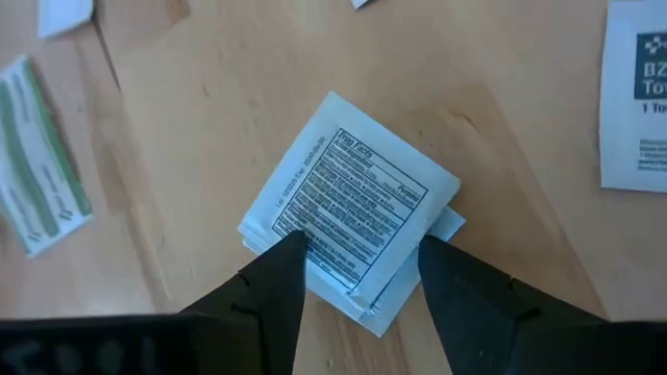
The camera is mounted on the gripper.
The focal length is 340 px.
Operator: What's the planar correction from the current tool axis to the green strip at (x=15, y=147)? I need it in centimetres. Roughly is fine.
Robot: left 16 cm, then up 2 cm
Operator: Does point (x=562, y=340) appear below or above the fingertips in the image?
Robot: below
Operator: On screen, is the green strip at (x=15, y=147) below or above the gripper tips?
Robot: above
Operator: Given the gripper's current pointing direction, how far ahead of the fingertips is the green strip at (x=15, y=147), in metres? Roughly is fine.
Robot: 0.06 m
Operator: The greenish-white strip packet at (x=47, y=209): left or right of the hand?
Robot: left
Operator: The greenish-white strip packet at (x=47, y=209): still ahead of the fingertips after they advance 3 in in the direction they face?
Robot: no
